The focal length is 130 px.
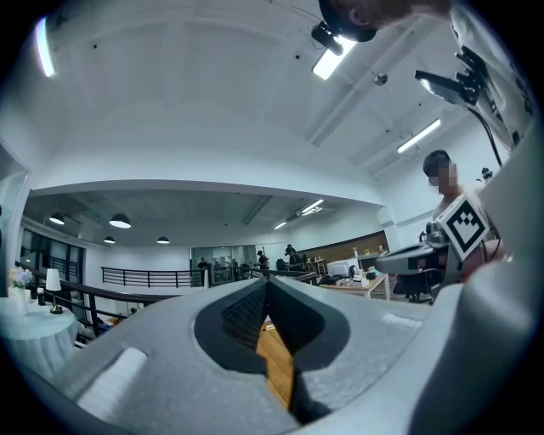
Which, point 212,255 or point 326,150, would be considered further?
point 212,255

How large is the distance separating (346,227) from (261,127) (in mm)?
4750

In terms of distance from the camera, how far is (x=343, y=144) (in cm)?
265.9

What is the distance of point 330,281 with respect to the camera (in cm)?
167.6

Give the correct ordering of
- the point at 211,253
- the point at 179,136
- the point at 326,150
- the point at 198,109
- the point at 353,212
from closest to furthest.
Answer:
the point at 179,136 < the point at 198,109 < the point at 326,150 < the point at 353,212 < the point at 211,253

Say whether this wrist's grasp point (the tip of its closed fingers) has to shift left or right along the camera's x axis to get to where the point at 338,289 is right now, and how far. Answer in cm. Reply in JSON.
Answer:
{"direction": "right", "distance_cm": 91.4}

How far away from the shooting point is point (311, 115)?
2.09 metres

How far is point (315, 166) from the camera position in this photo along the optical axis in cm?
229.6

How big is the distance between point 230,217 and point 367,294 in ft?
18.62

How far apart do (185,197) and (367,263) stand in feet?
22.14

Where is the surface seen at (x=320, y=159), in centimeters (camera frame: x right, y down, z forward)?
(109.7, -119.4, 247.6)

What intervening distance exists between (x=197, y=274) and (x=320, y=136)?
6.91 m

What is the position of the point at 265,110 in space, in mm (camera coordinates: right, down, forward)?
(-55, -1916, 1942)

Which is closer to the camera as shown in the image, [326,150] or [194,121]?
[194,121]

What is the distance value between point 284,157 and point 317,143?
1.13 m

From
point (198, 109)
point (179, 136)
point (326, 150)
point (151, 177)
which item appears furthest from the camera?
point (326, 150)

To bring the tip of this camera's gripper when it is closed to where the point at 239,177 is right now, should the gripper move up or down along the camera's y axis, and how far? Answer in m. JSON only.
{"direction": "up", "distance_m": 0.534}

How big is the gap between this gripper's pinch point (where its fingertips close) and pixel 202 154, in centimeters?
179.2

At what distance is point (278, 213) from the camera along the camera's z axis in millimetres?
6173

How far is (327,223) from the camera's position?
553.9 centimetres

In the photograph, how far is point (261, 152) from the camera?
1853 mm

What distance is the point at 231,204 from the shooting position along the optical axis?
4893 millimetres

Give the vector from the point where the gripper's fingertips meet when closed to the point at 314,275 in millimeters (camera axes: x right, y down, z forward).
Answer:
(570, 712, 1397)

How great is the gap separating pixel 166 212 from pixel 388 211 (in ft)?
26.24

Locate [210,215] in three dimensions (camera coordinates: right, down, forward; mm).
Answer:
(-2557, -22, 5374)

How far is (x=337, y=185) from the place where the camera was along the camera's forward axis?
2.37m
